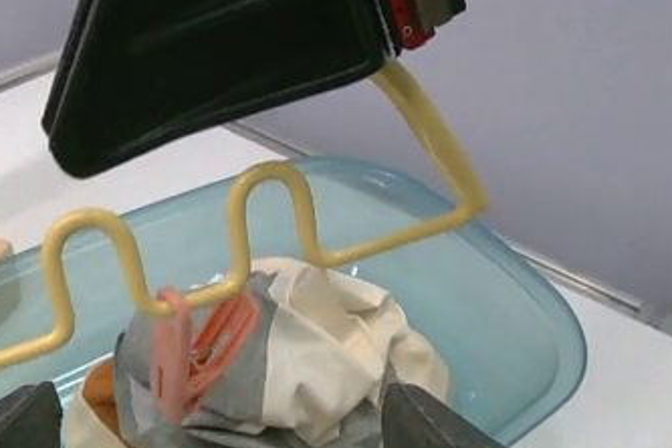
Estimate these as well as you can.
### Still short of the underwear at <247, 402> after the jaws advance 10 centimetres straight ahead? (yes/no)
yes

